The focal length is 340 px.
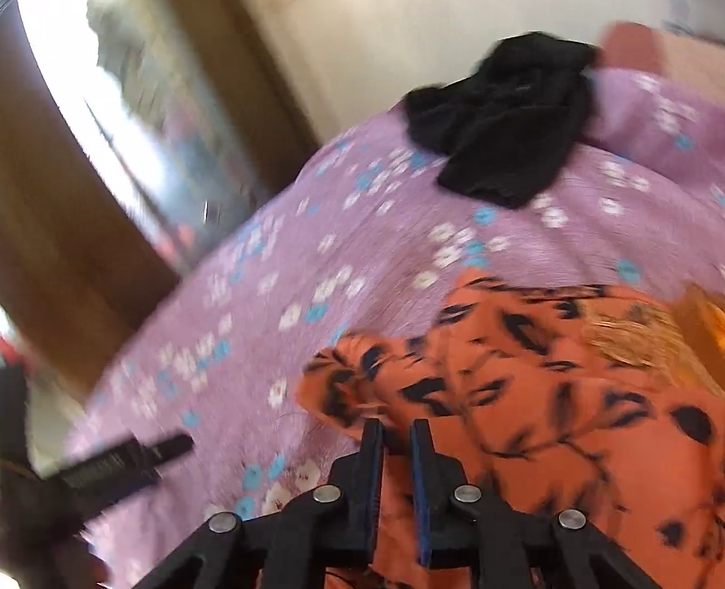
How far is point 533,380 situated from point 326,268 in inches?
10.12

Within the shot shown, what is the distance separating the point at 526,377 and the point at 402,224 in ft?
0.803

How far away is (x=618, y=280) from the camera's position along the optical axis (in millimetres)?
205

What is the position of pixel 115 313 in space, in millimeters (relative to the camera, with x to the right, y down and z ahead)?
(-631, 25, 697)

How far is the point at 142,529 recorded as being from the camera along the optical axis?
190 millimetres

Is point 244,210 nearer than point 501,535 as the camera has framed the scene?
No

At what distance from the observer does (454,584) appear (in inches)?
3.86

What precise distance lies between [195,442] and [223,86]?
0.920 m

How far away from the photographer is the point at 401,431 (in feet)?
0.475

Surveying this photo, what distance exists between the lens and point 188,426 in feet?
0.849

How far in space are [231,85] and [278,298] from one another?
79.7 cm

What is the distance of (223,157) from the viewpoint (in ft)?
2.762

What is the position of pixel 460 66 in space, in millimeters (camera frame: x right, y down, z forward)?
(216, -557, 656)

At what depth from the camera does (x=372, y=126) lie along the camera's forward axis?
25.40 inches

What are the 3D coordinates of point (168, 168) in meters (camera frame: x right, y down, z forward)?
(-0.507, -0.341, 0.740)

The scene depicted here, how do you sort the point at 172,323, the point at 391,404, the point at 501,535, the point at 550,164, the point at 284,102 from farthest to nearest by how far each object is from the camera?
the point at 284,102 > the point at 172,323 > the point at 550,164 > the point at 391,404 > the point at 501,535

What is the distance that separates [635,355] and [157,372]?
455 millimetres

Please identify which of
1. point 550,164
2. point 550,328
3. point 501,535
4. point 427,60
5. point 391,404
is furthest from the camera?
point 427,60

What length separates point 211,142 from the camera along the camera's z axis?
2.631 feet

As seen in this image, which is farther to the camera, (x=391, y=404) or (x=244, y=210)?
(x=244, y=210)

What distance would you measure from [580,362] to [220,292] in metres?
0.409

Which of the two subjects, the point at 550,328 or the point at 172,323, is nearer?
the point at 550,328

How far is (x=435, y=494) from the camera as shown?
0.235 feet
